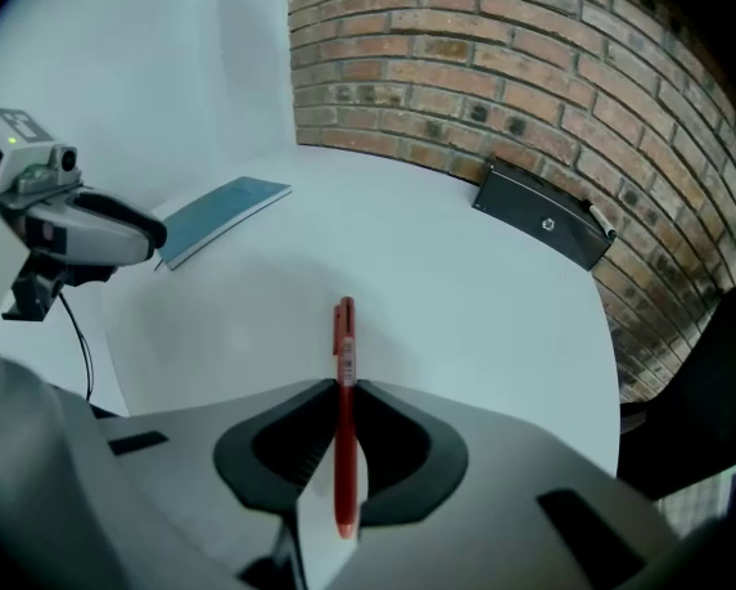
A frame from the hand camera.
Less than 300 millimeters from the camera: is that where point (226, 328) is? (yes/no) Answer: yes
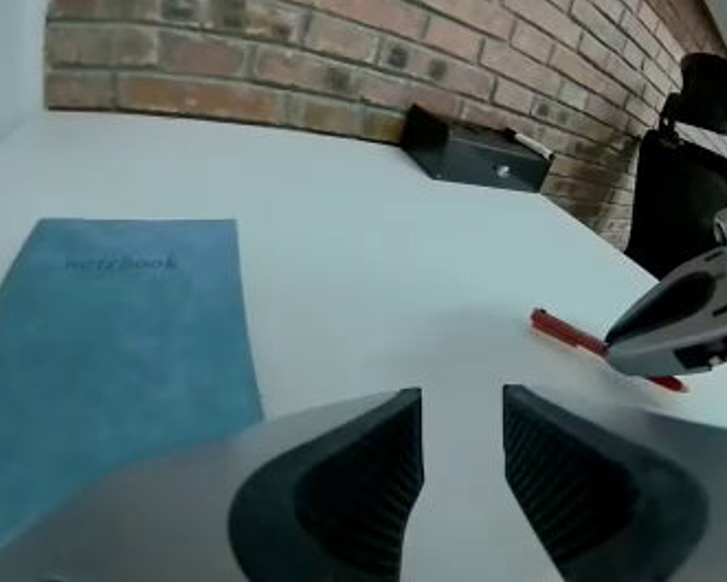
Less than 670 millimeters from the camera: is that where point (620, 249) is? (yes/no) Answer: no
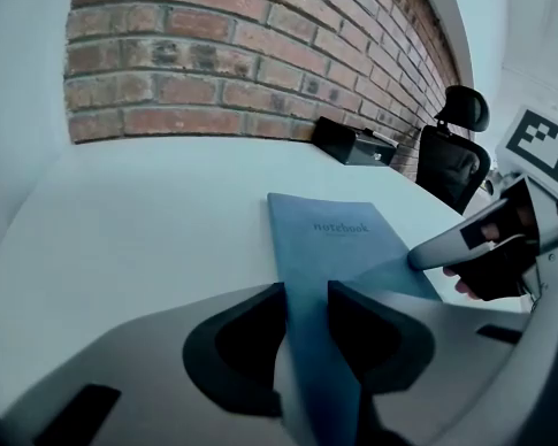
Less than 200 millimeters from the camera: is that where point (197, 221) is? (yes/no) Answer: yes
